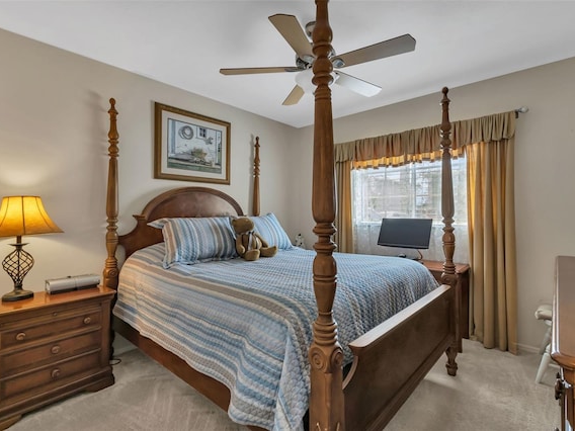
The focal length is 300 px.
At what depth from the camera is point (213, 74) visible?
281cm

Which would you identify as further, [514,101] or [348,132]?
[348,132]

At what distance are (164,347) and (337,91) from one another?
9.23 feet

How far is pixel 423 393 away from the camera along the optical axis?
6.63 feet

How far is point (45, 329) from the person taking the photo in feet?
6.42

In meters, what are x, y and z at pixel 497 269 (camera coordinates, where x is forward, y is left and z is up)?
(2.64, -1.93, -0.50)

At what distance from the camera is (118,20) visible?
2.06 meters

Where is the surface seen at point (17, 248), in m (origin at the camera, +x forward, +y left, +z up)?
(2.05, 1.78, -0.22)

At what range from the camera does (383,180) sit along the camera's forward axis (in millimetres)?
3571

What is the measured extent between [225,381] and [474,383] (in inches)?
72.9

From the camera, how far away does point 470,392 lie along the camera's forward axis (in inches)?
79.1

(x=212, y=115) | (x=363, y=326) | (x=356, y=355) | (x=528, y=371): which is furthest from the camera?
(x=212, y=115)

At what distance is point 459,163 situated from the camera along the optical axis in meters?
2.97

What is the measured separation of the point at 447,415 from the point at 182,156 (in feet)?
10.3

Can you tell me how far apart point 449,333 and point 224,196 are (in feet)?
8.57

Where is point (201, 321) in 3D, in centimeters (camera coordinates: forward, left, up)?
(162, 46, -57)

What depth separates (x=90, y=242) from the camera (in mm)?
2575

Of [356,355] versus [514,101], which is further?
[514,101]

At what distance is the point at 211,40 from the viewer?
225 cm

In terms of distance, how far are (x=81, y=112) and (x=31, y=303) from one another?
151cm

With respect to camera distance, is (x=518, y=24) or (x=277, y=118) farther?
(x=277, y=118)

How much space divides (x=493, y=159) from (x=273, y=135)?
2.66 metres

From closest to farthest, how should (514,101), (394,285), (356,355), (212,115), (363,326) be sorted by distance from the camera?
(356,355) → (363,326) → (394,285) → (514,101) → (212,115)
